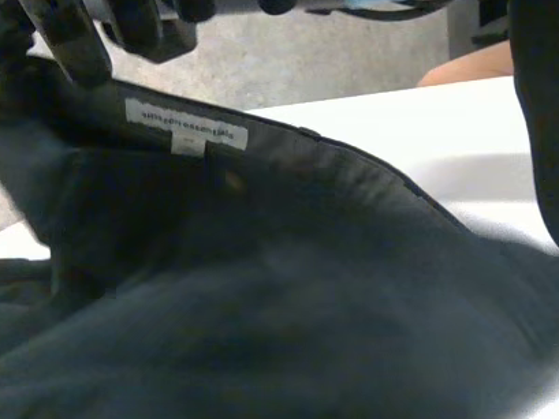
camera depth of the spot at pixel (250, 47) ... 101.0 cm
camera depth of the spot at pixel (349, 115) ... 66.6 cm
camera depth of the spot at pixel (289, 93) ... 109.3 cm
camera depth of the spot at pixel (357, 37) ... 126.0 cm
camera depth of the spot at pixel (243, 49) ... 99.9 cm
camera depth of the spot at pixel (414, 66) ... 145.6 cm
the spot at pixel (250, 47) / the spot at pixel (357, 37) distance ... 36.1 cm
